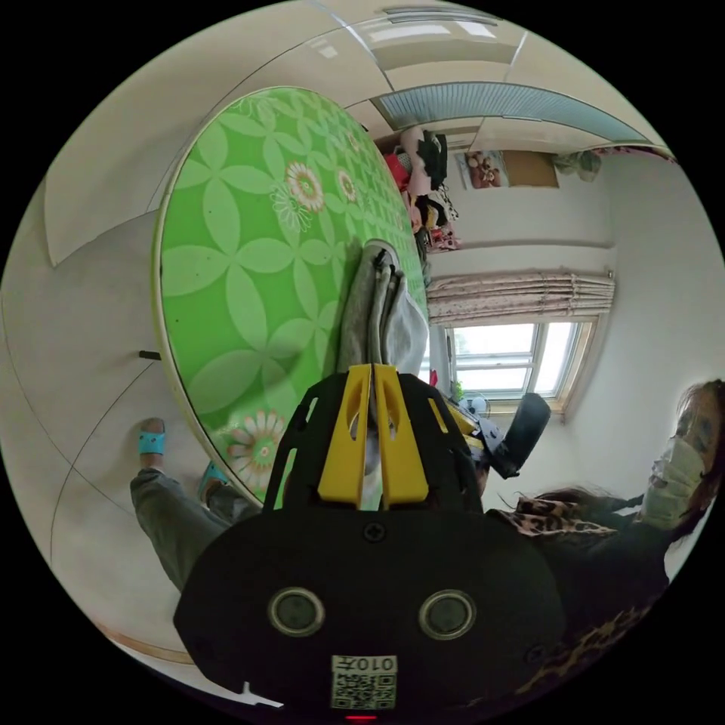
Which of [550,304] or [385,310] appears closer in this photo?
[385,310]

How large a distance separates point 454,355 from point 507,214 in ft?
7.35

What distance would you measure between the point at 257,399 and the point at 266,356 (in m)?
0.04

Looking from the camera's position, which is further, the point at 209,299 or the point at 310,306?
the point at 310,306

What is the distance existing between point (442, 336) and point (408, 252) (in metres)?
2.36

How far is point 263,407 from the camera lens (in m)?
0.18

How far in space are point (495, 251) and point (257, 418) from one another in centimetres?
296.0

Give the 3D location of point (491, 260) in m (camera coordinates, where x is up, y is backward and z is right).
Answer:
(1.392, -2.153, 1.561)

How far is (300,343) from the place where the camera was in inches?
9.06

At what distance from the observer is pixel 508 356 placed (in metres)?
3.24

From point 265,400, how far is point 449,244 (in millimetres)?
2878

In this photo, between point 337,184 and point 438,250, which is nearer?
point 337,184

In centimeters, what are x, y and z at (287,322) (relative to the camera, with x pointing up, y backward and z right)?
(5.2, -21.1, -8.3)

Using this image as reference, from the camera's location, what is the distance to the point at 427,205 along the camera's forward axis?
1.70 metres

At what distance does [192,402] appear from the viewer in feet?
0.39

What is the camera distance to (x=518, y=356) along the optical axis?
3.16 metres

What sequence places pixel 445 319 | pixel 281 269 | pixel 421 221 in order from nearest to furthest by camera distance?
pixel 281 269 < pixel 421 221 < pixel 445 319

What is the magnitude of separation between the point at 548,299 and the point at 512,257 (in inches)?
27.97

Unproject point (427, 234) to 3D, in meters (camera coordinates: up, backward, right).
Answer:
(1.714, -2.256, 0.761)

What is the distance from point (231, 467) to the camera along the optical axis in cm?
14.2

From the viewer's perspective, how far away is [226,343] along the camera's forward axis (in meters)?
0.15

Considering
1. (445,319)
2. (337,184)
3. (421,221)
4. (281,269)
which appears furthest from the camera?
(445,319)

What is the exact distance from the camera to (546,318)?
217.8 cm
